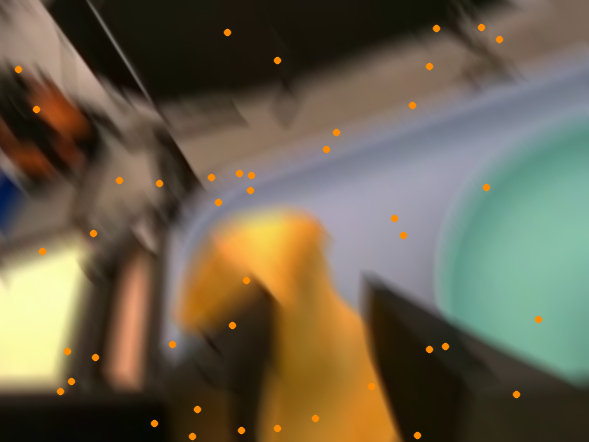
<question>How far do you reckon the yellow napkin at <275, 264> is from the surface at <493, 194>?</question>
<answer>about 160 millimeters</answer>
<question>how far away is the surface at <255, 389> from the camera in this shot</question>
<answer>about 77 millimeters</answer>
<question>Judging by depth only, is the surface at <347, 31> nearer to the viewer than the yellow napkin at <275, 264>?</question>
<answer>no</answer>
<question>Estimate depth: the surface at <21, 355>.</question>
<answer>about 272 millimeters</answer>
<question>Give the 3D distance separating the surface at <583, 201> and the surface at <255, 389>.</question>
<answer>about 218 millimeters</answer>
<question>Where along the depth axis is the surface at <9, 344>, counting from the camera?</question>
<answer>about 286 millimeters</answer>
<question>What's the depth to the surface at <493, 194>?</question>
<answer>about 215 millimeters</answer>
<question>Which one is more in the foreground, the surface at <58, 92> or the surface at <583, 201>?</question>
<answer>the surface at <583, 201></answer>
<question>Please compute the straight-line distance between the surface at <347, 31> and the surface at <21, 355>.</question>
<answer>about 2101 millimeters</answer>
